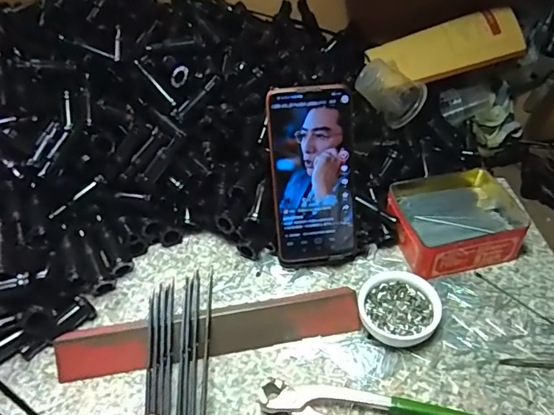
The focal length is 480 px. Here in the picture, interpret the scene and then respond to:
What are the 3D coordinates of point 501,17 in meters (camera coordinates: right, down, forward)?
(0.311, -0.263, 0.638)

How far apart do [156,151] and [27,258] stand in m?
0.16

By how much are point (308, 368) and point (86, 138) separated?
12.84 inches

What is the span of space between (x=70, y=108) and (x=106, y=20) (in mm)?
122

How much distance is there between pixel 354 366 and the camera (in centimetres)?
40.9

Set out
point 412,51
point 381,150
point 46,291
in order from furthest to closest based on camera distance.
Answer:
1. point 412,51
2. point 381,150
3. point 46,291

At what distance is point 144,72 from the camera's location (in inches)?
21.31

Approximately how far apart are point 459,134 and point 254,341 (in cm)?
41.5

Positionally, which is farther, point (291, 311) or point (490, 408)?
point (291, 311)

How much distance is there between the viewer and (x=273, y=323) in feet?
1.42

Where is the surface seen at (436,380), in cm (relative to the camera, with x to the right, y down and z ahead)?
(13.6, 14.8, 39.6)

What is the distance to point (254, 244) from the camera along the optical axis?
0.51 meters

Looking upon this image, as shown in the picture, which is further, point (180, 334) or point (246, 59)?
point (246, 59)

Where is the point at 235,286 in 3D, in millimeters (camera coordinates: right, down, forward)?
(-41, 79, 484)

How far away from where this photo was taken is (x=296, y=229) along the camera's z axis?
46.8 centimetres

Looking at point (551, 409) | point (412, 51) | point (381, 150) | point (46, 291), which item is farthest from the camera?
point (412, 51)

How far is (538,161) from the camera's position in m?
0.65

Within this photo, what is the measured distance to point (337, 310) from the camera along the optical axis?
1.433 ft

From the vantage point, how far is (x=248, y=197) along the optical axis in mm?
497

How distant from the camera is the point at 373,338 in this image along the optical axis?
0.43m

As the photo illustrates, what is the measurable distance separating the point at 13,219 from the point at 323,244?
30.6cm

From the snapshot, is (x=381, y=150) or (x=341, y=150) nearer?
(x=341, y=150)

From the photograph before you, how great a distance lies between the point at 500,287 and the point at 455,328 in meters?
0.08
